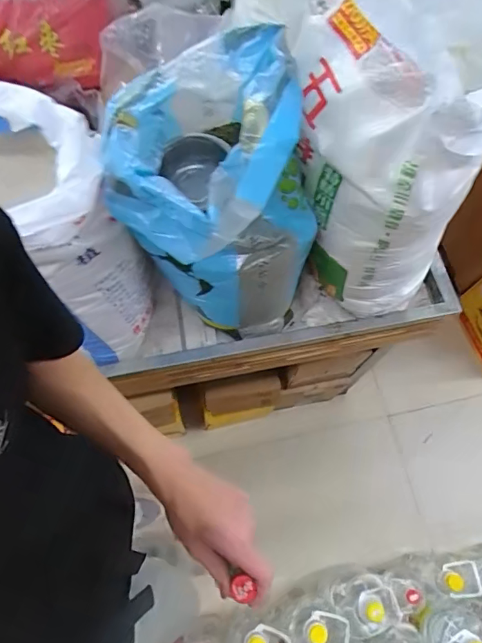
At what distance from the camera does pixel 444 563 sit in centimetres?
138.2

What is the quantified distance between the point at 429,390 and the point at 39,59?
157.8 cm

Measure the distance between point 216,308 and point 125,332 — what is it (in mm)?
171

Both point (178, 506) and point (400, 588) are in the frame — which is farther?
point (400, 588)

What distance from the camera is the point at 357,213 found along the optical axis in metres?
0.733

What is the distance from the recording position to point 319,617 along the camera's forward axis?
1.190 meters

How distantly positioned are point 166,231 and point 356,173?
282mm

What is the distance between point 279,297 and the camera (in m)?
0.863

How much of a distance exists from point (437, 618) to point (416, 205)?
1172 mm

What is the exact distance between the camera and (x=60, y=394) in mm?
500

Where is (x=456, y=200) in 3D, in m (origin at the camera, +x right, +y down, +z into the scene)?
(0.322, -0.181, 0.708)

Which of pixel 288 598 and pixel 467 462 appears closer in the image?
pixel 288 598

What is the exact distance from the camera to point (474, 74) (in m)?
0.688

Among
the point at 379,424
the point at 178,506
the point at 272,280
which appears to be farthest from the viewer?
the point at 379,424

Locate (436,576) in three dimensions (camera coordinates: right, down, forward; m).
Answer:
(0.561, 0.733, 1.359)

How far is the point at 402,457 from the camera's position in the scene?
170.5cm

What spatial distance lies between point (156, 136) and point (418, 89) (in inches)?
13.44

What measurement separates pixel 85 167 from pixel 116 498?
0.476 meters

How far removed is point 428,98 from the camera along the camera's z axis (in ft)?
1.904

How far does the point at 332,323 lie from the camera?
95.2cm

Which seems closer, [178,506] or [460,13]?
[178,506]

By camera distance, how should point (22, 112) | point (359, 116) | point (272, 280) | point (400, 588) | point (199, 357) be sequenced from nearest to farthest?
1. point (22, 112)
2. point (359, 116)
3. point (272, 280)
4. point (199, 357)
5. point (400, 588)

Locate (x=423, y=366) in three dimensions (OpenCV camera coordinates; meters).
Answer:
(0.674, 0.166, 1.752)
